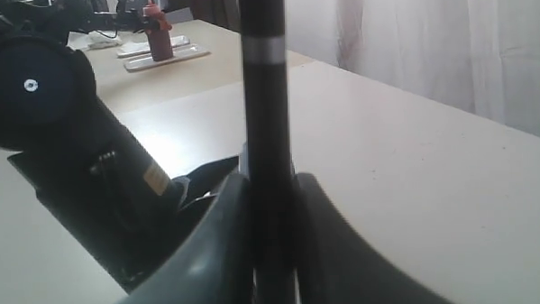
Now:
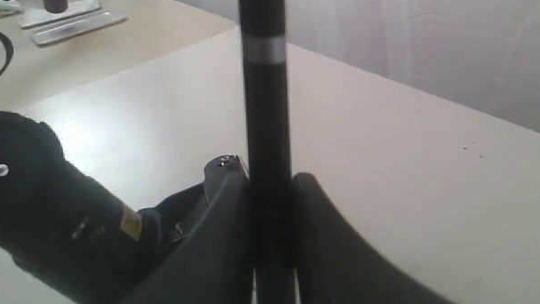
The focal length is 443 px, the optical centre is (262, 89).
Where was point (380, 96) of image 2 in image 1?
[463, 129]
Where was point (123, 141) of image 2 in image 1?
[188, 150]
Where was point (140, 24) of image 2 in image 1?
[221, 57]
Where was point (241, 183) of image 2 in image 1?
on the gripper
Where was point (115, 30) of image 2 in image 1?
[198, 61]
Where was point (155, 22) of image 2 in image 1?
[236, 56]
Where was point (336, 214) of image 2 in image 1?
on the gripper
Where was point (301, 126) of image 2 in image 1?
[370, 150]
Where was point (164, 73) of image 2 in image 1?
[237, 97]
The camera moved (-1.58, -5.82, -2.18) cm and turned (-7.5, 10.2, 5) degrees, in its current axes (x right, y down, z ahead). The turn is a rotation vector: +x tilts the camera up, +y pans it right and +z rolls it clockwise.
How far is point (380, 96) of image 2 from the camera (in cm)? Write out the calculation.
Match in image 1: (463, 129)
Lens distortion: small
Corrected for the turn = (463, 129) rotated by (7.5, -10.2, -5) degrees = (374, 57)
Shift in y = 57 - 96 = -39 px
Pixels from centre = 57 - 89 = -32 px
Depth = (focal length * move down - pixels from centre * move ahead) / shift = (443 * (-5.82) - (-32) * (-2.18)) / (-39) = (-2578.26 - 69.76) / (-39) = -2648.02 / (-39) = 67.9 cm
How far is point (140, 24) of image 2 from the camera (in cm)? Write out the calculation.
Match in image 1: (221, 57)
Lens distortion: small
Corrected for the turn = (221, 57) rotated by (7.5, -10.2, -5) degrees = (132, 3)
Shift in y = 3 - 24 = -21 px
Pixels from centre = 3 - 89 = -86 px
Depth = (focal length * move down - pixels from centre * move ahead) / shift = (443 * (-5.82) - (-86) * (-2.18)) / (-21) = (-2578.26 - 187.48) / (-21) = -2765.74 / (-21) = 131.7 cm
